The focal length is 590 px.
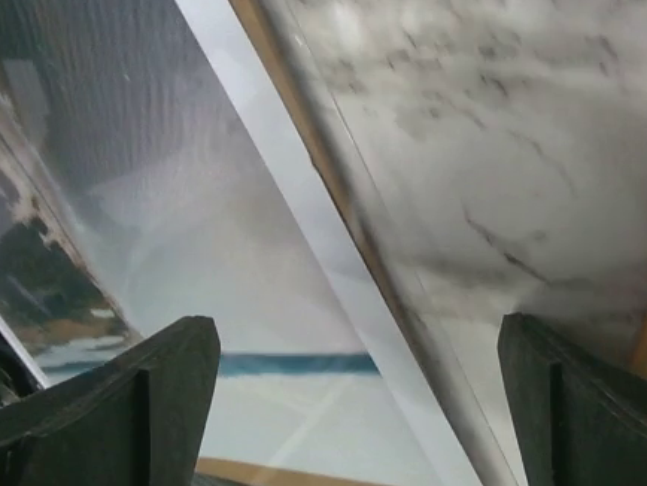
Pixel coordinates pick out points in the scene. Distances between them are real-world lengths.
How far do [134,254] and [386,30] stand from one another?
5.72 inches

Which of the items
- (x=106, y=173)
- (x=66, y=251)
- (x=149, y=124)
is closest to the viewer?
(x=149, y=124)

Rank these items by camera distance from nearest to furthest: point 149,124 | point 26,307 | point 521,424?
point 521,424, point 149,124, point 26,307

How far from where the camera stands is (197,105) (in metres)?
0.166

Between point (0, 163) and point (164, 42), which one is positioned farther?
point (0, 163)

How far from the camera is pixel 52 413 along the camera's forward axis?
0.089m

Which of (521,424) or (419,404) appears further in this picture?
(419,404)

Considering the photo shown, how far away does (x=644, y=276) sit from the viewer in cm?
11.9

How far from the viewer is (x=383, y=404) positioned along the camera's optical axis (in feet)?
0.643

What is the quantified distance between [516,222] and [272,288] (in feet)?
0.292

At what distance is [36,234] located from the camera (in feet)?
0.890

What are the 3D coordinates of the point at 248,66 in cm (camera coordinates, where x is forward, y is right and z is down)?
(15.1, -1.9, -4.5)

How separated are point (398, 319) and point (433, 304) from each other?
0.047ft

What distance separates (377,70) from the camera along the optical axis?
5.16 inches

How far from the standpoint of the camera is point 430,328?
16.6 cm

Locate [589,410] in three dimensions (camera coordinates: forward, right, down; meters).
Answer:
(0.085, 0.041, 0.026)

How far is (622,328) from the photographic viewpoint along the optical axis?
0.129 meters

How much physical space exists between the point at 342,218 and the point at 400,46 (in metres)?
0.052

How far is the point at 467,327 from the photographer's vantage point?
0.157 meters

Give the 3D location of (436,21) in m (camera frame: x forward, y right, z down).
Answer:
(0.117, 0.023, -0.045)

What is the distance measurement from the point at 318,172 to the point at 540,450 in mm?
87

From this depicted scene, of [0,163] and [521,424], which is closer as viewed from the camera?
[521,424]

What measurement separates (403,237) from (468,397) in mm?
56
